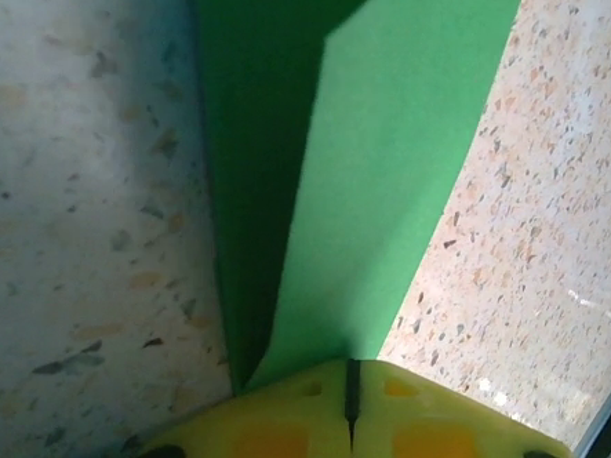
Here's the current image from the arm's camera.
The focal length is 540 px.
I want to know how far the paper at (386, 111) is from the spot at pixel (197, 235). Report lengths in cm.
It's about 2.7 centimetres.
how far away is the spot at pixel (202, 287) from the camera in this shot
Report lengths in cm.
I'd estimate 6.8 centimetres.
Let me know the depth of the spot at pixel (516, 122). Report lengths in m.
The spot at pixel (516, 122) sits about 0.107 metres away.
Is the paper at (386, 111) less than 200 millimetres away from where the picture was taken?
Yep.
